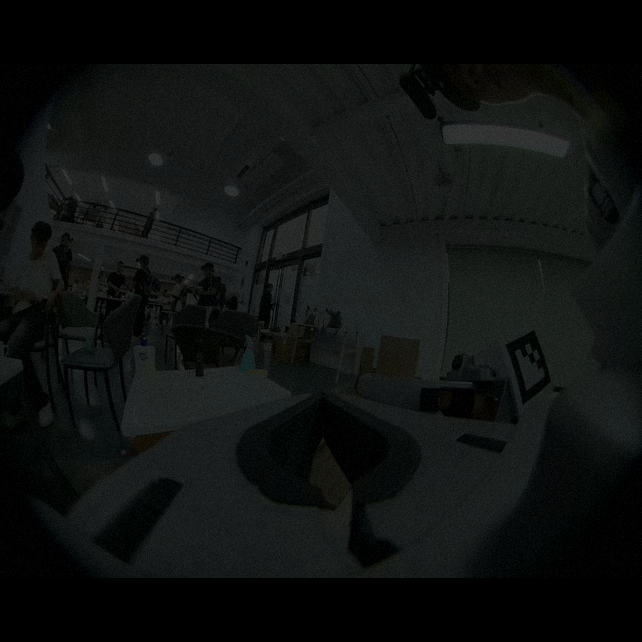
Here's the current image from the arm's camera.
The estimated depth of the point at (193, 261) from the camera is 13.9 ft.
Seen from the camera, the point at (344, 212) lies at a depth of 9.6 ft.
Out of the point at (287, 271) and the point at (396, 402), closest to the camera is the point at (396, 402).
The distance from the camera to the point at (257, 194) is 13.6 ft.
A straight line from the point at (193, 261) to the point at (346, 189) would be 18.3 ft long.
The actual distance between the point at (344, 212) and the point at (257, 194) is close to 11.7 ft.
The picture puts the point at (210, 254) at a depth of 15.0 ft.
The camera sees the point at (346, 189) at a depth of 4.6 ft.
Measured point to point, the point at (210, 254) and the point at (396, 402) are 21.5 ft apart.
